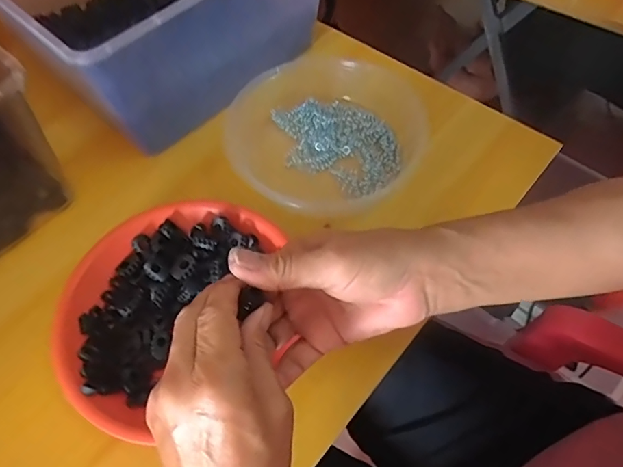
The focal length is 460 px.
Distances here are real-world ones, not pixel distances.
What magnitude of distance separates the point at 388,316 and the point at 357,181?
0.620 ft

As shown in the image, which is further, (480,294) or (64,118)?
(64,118)

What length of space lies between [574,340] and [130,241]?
0.406 m

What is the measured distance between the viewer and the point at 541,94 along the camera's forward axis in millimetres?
1117

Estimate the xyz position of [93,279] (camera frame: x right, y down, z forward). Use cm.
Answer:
(-18.2, 3.8, 38.1)

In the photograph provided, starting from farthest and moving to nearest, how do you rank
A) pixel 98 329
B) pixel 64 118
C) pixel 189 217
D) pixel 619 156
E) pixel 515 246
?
pixel 619 156, pixel 64 118, pixel 189 217, pixel 98 329, pixel 515 246

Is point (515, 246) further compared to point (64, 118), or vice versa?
point (64, 118)

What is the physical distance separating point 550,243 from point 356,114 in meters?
0.252

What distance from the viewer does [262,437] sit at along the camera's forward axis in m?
0.225

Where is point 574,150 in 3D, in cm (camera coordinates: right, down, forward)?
(68.7, -21.8, 121.1)

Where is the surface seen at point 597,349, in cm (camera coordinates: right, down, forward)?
(25.3, 10.2, 40.8)

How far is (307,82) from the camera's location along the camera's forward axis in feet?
1.602

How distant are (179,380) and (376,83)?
1.163 feet

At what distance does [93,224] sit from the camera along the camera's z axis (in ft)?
1.432

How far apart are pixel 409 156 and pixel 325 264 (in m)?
0.223

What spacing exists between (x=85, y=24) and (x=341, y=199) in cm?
36.4

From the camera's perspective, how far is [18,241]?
1.374ft

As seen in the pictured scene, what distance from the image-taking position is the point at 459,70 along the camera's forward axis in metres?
1.165

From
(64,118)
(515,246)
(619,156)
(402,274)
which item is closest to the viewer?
(402,274)

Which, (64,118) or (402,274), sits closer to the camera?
(402,274)

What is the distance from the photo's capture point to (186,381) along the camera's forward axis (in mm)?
222

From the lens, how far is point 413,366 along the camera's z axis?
1.502ft

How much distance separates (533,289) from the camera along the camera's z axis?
0.303 meters
